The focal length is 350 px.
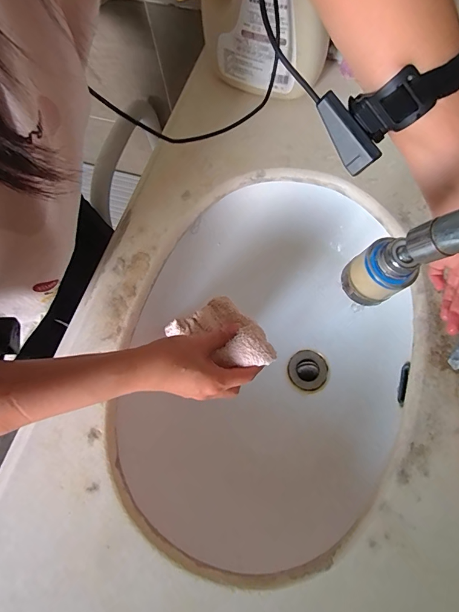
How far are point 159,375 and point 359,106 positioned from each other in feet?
0.92

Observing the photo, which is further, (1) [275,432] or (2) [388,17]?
(1) [275,432]

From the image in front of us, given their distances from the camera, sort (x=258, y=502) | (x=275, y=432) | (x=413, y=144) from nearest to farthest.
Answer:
(x=413, y=144)
(x=258, y=502)
(x=275, y=432)

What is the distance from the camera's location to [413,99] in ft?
0.81

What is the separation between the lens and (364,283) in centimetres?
25.3

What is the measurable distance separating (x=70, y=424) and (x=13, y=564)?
0.436ft

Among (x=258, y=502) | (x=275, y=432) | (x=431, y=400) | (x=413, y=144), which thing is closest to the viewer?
(x=413, y=144)

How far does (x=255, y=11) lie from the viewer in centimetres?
41.7

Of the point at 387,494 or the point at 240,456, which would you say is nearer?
the point at 387,494

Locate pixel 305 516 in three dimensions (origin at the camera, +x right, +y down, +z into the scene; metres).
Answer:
(0.090, 0.249, 0.422)

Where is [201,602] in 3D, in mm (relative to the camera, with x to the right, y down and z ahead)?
(-26, 275, 334)

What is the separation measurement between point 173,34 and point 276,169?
1.194 ft

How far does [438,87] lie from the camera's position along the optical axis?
241mm

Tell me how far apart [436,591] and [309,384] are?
0.27 meters

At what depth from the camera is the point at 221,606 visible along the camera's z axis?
332 millimetres

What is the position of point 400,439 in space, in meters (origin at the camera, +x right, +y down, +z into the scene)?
(0.184, 0.143, 0.378)

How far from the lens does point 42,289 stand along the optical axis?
1.168 ft

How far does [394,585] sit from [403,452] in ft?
0.38

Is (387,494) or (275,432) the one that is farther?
(275,432)

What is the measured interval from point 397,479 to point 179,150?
0.49 meters

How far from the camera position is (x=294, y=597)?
331 mm

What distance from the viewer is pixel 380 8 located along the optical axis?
215 millimetres

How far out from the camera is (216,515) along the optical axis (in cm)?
41.5
